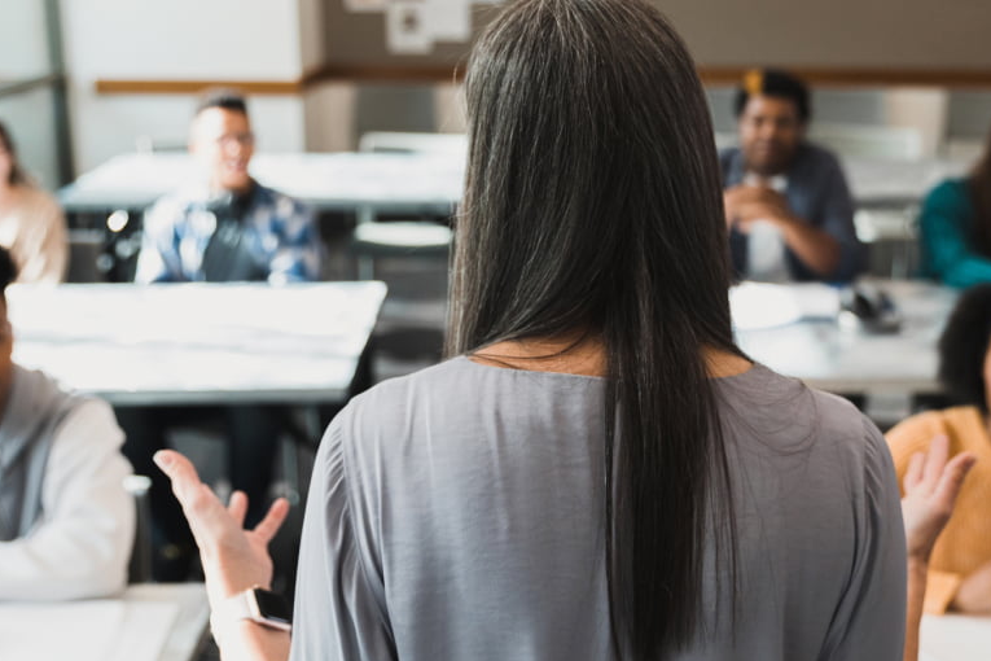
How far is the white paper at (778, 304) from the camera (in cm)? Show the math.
Endpoints: (729, 307), (839, 298)
Physical size ≈ 27.9 cm
Size in pixels = √((839 − 729)² + (307 − 298)²) = 110 px
Focal length ≈ 1360 px
Depth = focal length × physical size ÷ size in pixels = 1360 × 27.9 ÷ 110 = 344.9 cm
